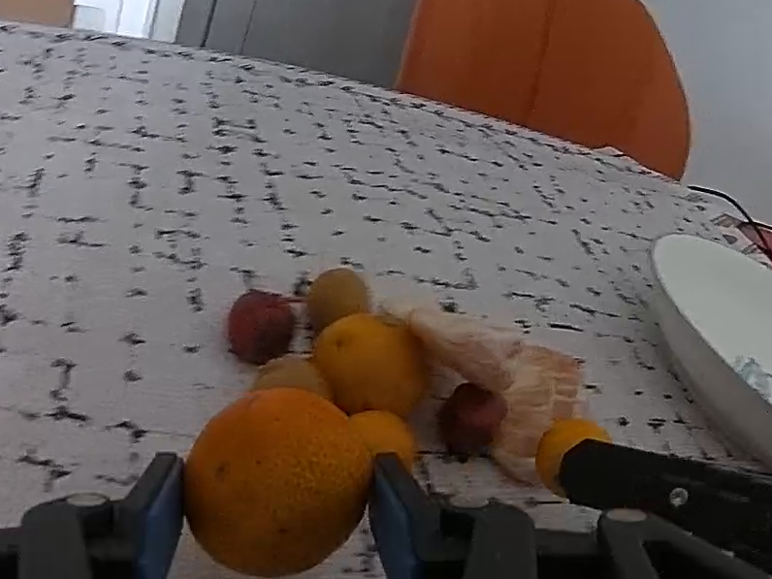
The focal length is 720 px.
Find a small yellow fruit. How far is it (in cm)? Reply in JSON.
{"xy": [370, 362], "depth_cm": 21.9}
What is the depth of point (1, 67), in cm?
39.4
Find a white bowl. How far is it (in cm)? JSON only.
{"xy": [742, 331], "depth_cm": 37.2}
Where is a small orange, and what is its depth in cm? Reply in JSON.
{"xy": [278, 471], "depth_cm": 13.0}
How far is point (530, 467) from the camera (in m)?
0.229
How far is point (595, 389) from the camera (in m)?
0.292
